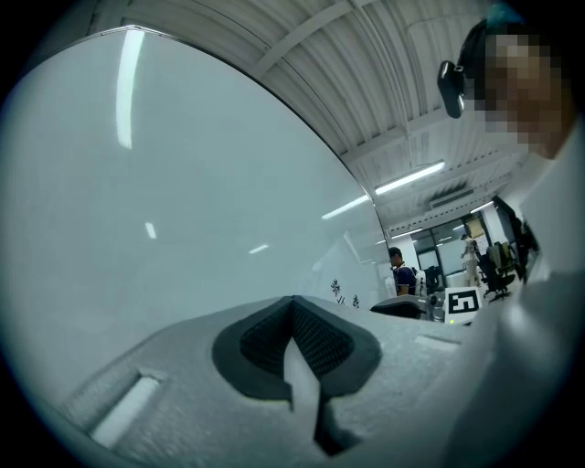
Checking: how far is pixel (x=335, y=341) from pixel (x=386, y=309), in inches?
approximately 9.4in
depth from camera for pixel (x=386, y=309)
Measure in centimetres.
approximately 22.0cm
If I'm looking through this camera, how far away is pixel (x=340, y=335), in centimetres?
approximately 6.1cm
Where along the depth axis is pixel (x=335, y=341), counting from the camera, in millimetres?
approximately 64mm
